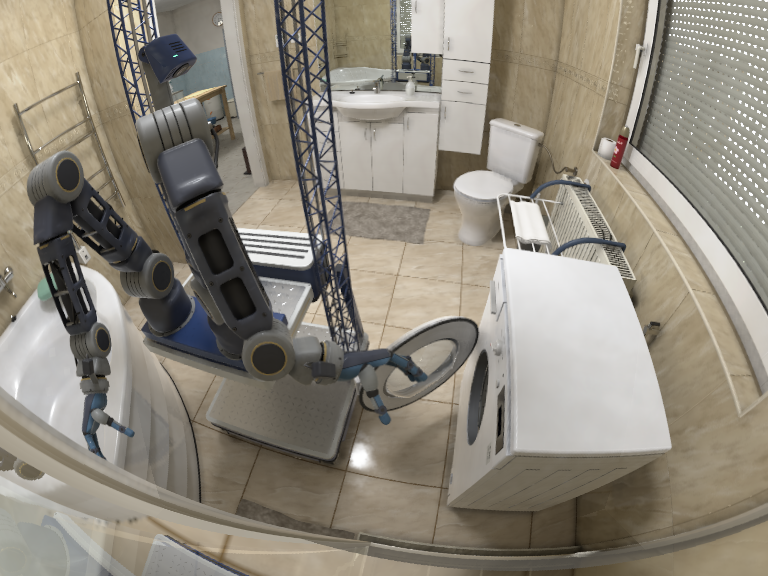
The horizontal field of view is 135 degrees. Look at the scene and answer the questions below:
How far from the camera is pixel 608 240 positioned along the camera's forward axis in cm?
100.6

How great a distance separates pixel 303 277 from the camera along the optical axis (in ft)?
3.013

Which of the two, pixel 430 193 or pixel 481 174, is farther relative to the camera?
pixel 430 193

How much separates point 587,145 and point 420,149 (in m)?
1.221

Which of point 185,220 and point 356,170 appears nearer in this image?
point 185,220

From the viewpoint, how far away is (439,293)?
6.326 feet

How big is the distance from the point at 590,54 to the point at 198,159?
203.9 centimetres

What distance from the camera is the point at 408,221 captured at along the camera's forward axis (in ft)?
8.085

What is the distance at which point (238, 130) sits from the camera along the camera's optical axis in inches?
182.58

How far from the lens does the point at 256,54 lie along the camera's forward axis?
7.137 feet

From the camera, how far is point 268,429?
45.92 inches

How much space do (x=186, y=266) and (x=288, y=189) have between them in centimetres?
123.2

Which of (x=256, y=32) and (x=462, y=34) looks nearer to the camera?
(x=462, y=34)

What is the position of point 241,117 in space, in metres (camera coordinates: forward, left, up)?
(2.483, 1.288, 1.541)

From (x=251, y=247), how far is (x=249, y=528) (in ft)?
3.064

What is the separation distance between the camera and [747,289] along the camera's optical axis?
1.629 feet

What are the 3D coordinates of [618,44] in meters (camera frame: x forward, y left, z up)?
(0.957, -1.117, 1.160)

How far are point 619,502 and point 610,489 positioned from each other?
0.085 meters

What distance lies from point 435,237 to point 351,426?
1467 millimetres

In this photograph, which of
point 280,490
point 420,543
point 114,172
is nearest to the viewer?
point 420,543

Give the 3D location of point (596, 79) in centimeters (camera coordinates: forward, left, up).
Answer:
(123.9, -114.1, 111.9)

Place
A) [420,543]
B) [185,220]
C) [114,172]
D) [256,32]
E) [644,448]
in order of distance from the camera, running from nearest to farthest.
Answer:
[185,220], [644,448], [420,543], [114,172], [256,32]

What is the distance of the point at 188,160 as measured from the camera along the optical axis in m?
0.325
